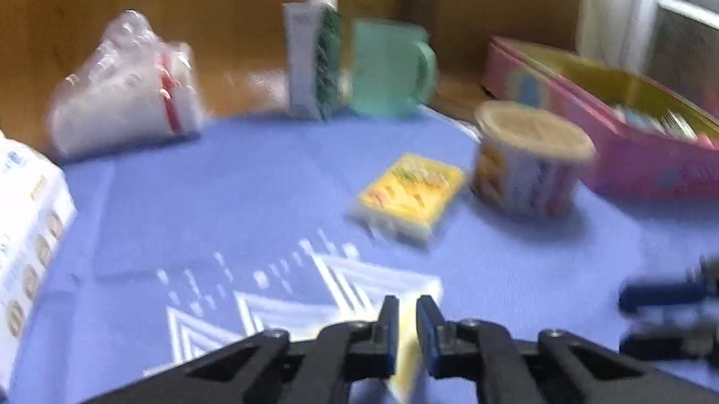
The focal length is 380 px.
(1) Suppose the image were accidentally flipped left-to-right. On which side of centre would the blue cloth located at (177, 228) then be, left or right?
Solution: right
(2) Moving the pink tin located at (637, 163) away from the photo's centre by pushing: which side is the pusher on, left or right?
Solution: left
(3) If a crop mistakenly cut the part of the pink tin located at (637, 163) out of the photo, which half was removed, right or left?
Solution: right
